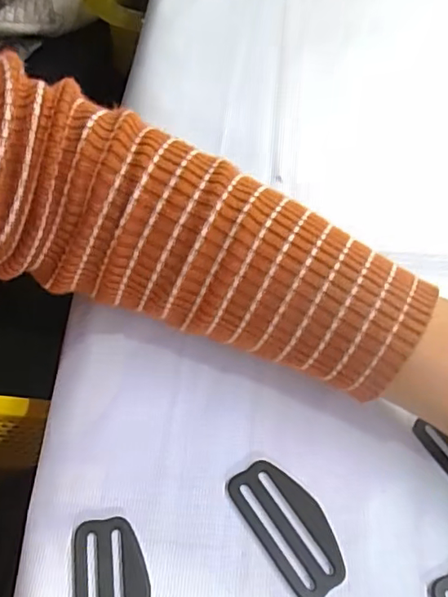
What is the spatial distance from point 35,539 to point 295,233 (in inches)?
6.48

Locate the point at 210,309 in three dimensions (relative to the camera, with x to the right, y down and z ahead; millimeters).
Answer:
(-5, 5, 221)

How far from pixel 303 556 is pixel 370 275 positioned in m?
0.12

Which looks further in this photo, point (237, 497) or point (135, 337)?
point (135, 337)

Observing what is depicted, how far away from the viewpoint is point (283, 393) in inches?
9.99

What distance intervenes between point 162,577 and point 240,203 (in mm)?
153

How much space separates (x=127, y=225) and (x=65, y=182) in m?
0.03

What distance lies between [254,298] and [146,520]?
0.344ft

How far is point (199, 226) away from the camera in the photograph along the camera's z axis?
0.21 meters

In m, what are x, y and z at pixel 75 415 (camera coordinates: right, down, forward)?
(-0.069, 0.055, 0.254)

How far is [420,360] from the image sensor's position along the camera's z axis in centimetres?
19.7

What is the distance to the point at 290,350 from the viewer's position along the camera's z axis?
219mm

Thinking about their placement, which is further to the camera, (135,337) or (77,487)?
(135,337)

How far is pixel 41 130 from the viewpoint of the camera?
0.21m

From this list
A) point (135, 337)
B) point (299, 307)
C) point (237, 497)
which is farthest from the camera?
point (135, 337)

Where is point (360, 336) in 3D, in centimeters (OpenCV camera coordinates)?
(5.1, 1.5, 20.3)

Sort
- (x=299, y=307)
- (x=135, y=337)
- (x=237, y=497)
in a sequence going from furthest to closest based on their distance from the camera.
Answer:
1. (x=135, y=337)
2. (x=237, y=497)
3. (x=299, y=307)

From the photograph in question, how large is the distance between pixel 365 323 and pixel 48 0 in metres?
0.54

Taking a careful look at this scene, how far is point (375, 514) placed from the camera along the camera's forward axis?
0.23 meters

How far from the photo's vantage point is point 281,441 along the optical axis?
243 millimetres

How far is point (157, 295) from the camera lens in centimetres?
22.8

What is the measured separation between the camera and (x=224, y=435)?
0.804 feet

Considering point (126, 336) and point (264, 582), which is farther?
point (126, 336)
